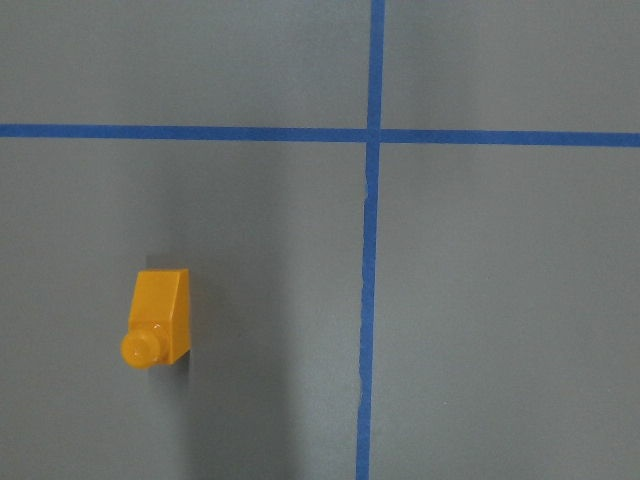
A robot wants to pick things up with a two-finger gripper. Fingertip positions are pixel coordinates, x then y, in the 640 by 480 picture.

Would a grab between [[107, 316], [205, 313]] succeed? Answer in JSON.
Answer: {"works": true}

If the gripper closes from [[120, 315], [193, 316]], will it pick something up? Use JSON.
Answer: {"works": true}

